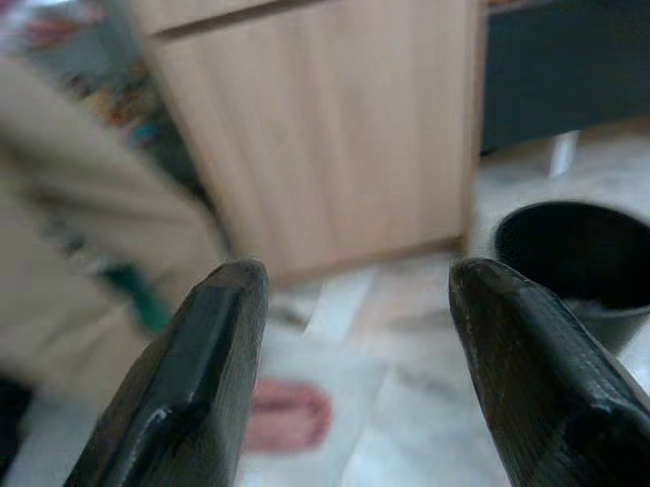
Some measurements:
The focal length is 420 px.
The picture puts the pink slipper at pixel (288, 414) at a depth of 0.819 meters.
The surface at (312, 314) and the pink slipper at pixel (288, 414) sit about 0.284 meters from each other.
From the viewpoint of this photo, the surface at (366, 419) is 0.840 meters away.
